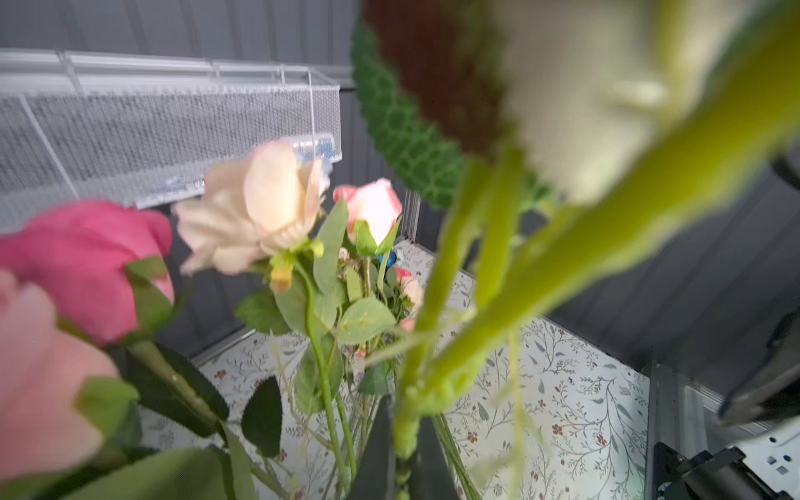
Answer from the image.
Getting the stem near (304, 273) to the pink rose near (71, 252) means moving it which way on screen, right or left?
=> Left.
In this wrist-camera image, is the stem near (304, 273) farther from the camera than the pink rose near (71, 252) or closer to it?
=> Farther.
